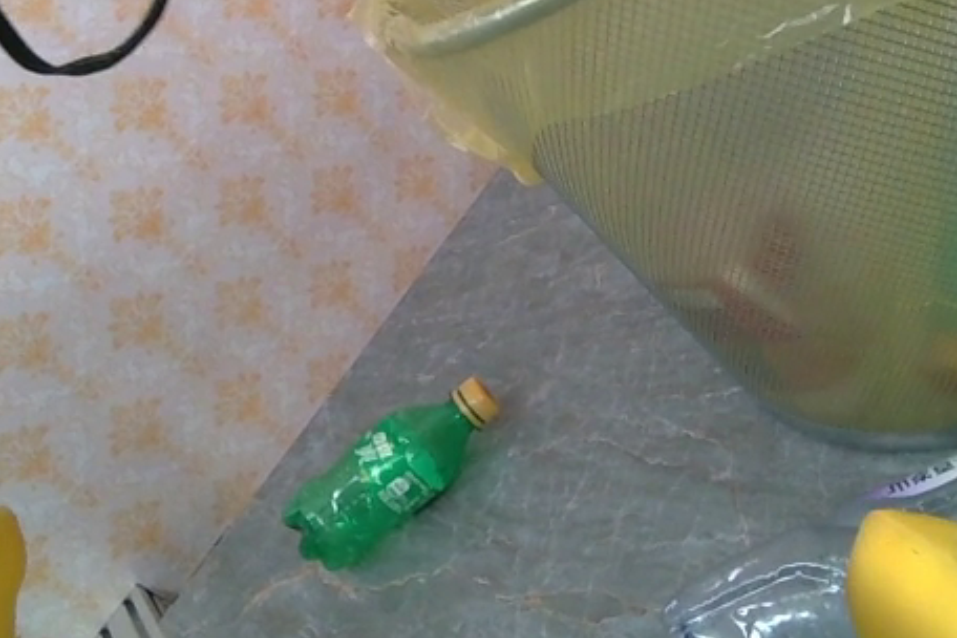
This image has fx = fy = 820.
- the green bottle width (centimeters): 6.0
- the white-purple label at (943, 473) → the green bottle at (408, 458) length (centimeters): 30.9
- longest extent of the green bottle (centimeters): 16.3
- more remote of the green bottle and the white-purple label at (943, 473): green bottle
